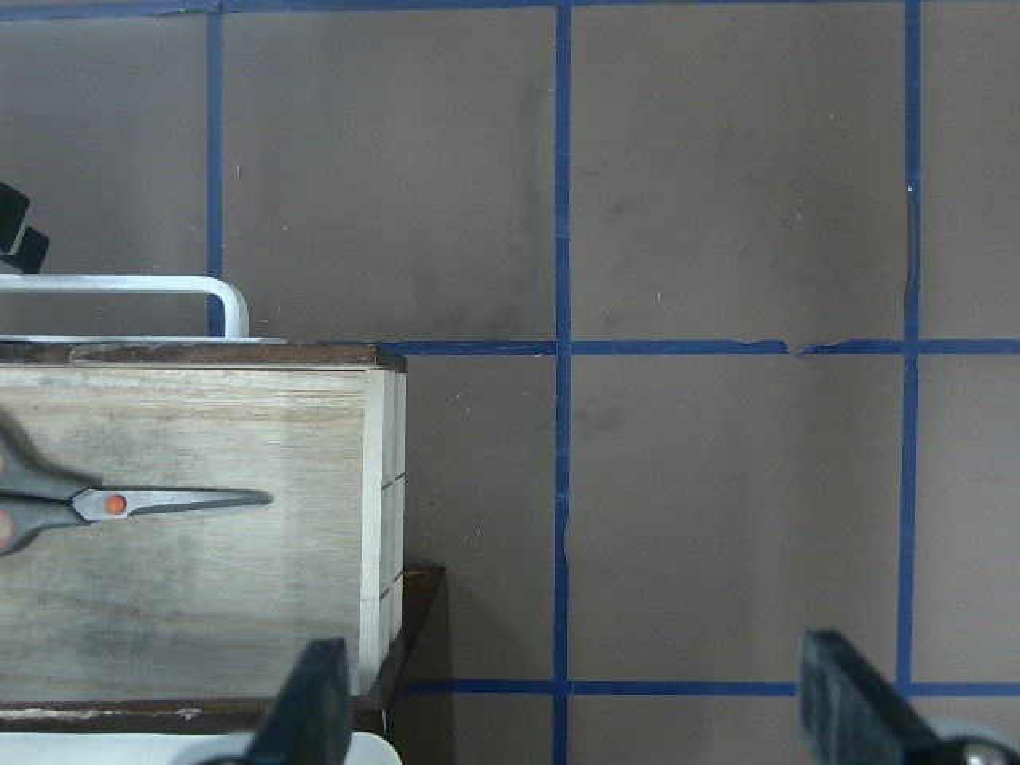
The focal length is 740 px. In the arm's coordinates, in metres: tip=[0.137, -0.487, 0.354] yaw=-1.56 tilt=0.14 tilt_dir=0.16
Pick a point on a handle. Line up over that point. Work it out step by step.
Handle: at (23, 517)
Where the gripper would land: (547, 484)
Gap right in the picture ≈ -0.278 m
Gap up in the picture ≈ 0.002 m
Picture right, in the arm's axes = (cos(yaw), sin(yaw)) = (cos(-1.56), sin(-1.56)) = (0.011, -1.000)
Picture up, in the arm's axes = (-sin(yaw), cos(yaw)) = (1.000, 0.011)
Move = gap right · picture right + gap up · picture up = -0.278 · (0.011, -1.000) + 0.002 · (1.000, 0.011) = (-0.001, 0.278) m
Target = tip + move = (0.137, -0.487) + (-0.001, 0.278) = (0.136, -0.209) m
Distance to move = √((-0.001)² + 0.278²) = 0.278 m
Lined up before moving (within 0.02 m)? 0.278 ≥ 0.02, so no
